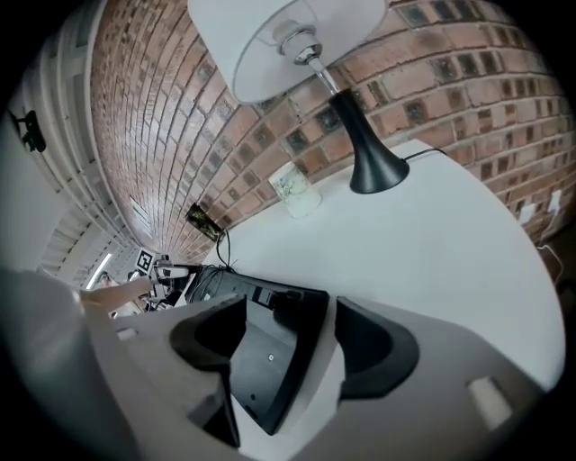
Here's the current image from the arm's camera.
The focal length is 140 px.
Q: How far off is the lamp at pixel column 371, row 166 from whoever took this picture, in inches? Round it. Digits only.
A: 6
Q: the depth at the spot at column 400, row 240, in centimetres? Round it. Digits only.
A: 11
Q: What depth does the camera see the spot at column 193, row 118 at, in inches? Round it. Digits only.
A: 11
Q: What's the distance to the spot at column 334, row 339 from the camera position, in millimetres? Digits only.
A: 88
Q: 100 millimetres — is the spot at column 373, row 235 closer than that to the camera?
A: No.
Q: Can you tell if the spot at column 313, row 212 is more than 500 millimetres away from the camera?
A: No.
